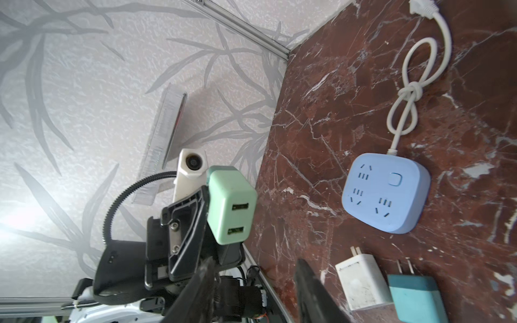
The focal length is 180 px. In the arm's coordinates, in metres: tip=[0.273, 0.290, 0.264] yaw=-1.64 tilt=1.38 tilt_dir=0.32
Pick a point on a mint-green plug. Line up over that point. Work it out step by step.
Mint-green plug: pixel (232, 204)
Where the gripper would land: (472, 288)
Offset right in the picture: about -0.005 m
Offset up in the picture: about 0.034 m
Picture right, in the arm's axes = (cos(yaw), sin(yaw)) = (cos(-1.64), sin(-1.64)) = (-0.069, -0.998)
Picture up, in the arm's axes = (-sin(yaw), cos(yaw)) = (0.998, -0.069)
Move = offset right * picture right + offset up * picture up = -0.005 * (-0.069, -0.998) + 0.034 * (0.998, -0.069) = (0.034, 0.003) m
Goal = tip + move = (0.273, 0.290) + (0.034, 0.003) = (0.307, 0.293) m
Length of the move = sqrt(0.034^2 + 0.003^2) = 0.034 m
Lined up to begin with (within 0.02 m)? 0.034 >= 0.02, so no
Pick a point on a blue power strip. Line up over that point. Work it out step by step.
Blue power strip: pixel (385, 192)
Where the gripper would land: (472, 288)
Offset right in the picture: about -0.018 m
Offset up in the picture: about 0.105 m
Picture right, in the arm's axes = (cos(yaw), sin(yaw)) = (cos(-1.64), sin(-1.64)) = (-0.069, -0.998)
Picture up, in the arm's axes = (-sin(yaw), cos(yaw)) = (0.998, -0.069)
Move = offset right * picture right + offset up * picture up = -0.018 * (-0.069, -0.998) + 0.105 * (0.998, -0.069) = (0.106, 0.011) m
Goal = tip + move = (0.273, 0.290) + (0.106, 0.011) = (0.379, 0.301) m
Length of the move = sqrt(0.106^2 + 0.011^2) = 0.107 m
Lined up to begin with (within 0.02 m)? 0.107 >= 0.02, so no
